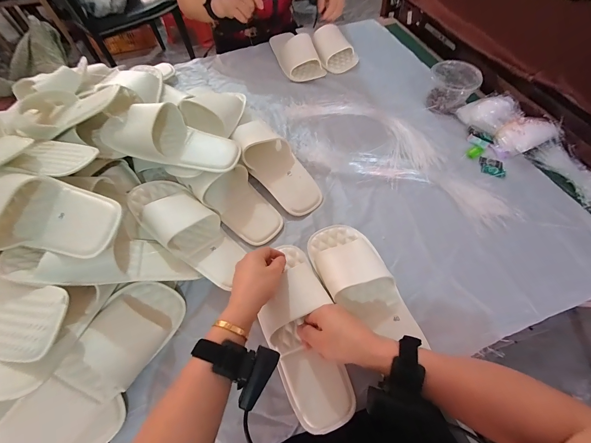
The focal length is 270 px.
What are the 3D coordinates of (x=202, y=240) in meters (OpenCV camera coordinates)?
(-0.172, 0.034, 0.495)

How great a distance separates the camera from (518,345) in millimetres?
1014

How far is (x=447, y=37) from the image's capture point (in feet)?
2.55

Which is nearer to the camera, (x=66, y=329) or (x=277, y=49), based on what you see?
(x=66, y=329)

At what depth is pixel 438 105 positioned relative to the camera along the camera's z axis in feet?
2.16

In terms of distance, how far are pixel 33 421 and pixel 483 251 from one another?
0.74m

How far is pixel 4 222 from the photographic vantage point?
0.38 meters

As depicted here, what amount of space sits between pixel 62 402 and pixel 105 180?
0.34 m

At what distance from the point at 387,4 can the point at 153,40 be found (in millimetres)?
1781

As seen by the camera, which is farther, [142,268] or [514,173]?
[514,173]

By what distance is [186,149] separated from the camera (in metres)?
0.51

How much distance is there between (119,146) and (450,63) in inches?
29.48

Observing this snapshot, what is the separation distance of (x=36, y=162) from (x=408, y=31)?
104.2 cm

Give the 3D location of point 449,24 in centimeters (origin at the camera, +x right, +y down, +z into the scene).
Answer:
(41.9, -53.8, 73.1)

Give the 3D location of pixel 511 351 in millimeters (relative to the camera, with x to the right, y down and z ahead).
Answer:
(808, 488, 1007)

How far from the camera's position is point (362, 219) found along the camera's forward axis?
0.53 metres

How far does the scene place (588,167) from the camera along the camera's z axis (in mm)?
561

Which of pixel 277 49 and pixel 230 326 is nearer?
pixel 230 326

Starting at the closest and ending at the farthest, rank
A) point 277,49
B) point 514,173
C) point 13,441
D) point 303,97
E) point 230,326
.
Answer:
point 230,326 < point 13,441 < point 514,173 < point 303,97 < point 277,49

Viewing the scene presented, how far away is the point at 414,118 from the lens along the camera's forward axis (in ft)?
2.14

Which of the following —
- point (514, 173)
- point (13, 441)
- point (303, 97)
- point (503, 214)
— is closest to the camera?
point (13, 441)

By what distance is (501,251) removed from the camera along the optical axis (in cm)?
48.9

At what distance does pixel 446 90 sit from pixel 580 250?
42.0 centimetres
